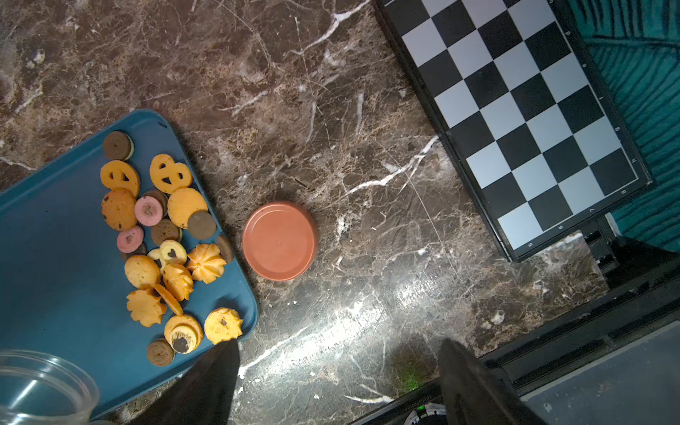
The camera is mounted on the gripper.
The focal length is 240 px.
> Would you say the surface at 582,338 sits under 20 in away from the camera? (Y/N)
Y
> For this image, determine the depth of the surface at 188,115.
approx. 10.8 in
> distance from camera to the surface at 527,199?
approx. 9.1 in
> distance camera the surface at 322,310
approx. 10.9 in
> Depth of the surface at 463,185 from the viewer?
approx. 10.3 in
